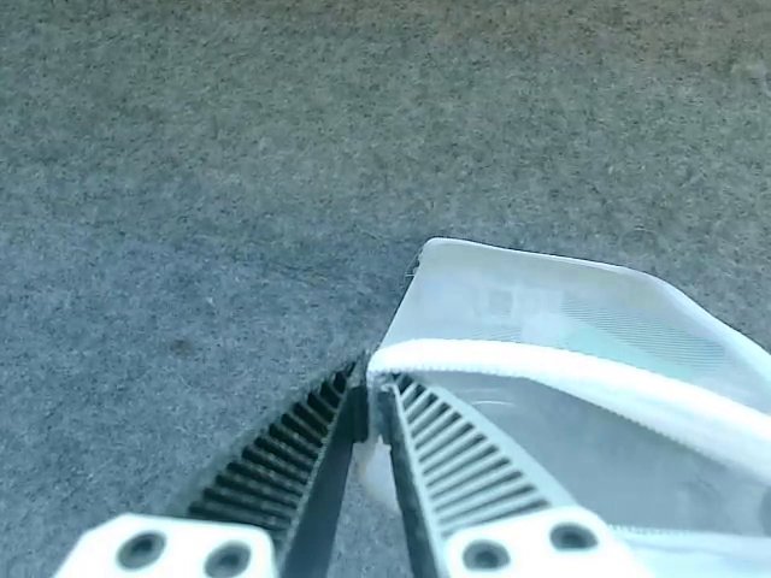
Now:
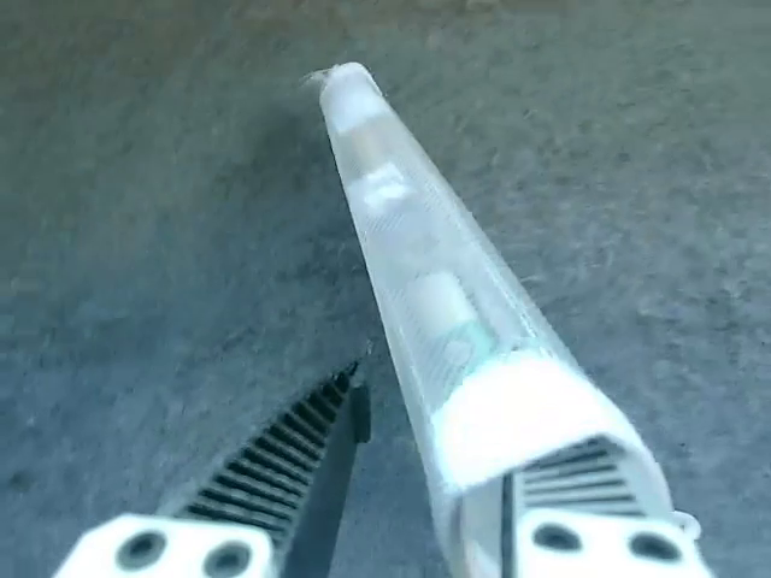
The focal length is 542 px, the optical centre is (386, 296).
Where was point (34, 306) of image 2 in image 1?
[242, 199]
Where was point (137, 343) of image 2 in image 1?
[322, 267]
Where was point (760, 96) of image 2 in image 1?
out of view
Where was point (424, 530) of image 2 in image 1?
hidden
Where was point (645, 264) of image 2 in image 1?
out of view
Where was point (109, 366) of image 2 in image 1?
[291, 277]
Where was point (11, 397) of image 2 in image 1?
[198, 273]
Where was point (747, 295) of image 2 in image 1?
out of view
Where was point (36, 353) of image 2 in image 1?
[232, 242]
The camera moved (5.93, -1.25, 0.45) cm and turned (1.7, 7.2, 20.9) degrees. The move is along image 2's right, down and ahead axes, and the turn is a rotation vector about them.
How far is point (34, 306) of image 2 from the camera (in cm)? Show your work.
In image 1: (242, 199)
Lens distortion: small
Corrected for the turn = (242, 199) rotated by (-1.7, -7.2, -20.9) degrees = (144, 284)
Shift in x = 144 − 34 = 110 px
Pixels from centre = 144 − 386 = -242 px
Depth = (focal length × move right − pixels from centre × move ahead) / shift = (542 × 5.93 − (-242) × 0.45) / 110 = (3214.06 − (-108.9)) / 110 = 3322.96 / 110 = 30.2 cm
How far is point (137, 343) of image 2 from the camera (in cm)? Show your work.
In image 1: (322, 267)
Lens distortion: small
Corrected for the turn = (322, 267) rotated by (-1.7, -7.2, -20.9) degrees = (250, 320)
Shift in x = 250 − 137 = 113 px
Pixels from centre = 250 − 386 = -136 px
Depth = (focal length × move right − pixels from centre × move ahead) / shift = (542 × 5.93 − (-136) × 0.45) / 113 = (3214.06 − (-61.2)) / 113 = 3275.26 / 113 = 29.0 cm
